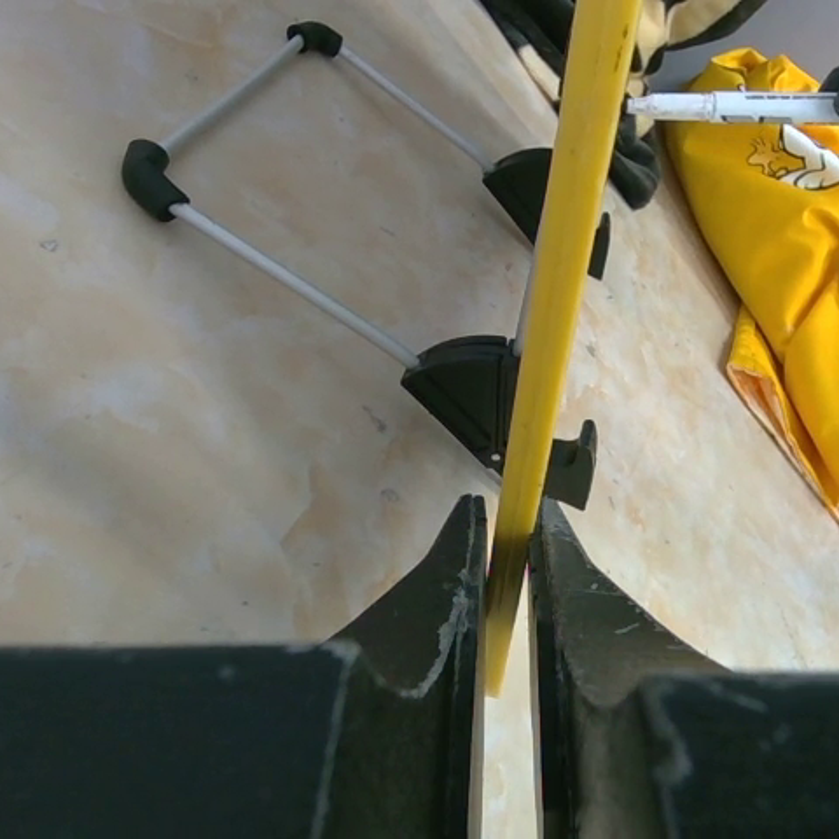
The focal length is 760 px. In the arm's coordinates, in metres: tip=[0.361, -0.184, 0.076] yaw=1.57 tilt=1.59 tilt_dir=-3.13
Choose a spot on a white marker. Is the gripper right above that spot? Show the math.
White marker: at (726, 105)
Going straight down, the gripper lands at: (335, 635)
Gap right in the picture ≈ 0.052 m
Gap up in the picture ≈ 0.160 m
Picture right, in the arm's axes = (cos(yaw), sin(yaw)) = (cos(1.57), sin(1.57)) = (0.001, 1.000)
Picture up, in the arm's axes = (-sin(yaw), cos(yaw)) = (-1.000, 0.001)
Move = gap right * picture right + gap up * picture up = 0.052 * (0.001, 1.000) + 0.160 * (-1.000, 0.001) = (-0.160, 0.052) m
New position = tip + move = (0.361, -0.184) + (-0.160, 0.052) = (0.201, -0.132) m
Length of the move = sqrt((-0.160)^2 + 0.052^2) = 0.168 m
Lined up (within 0.02 m)? 0.168 >= 0.02, so no
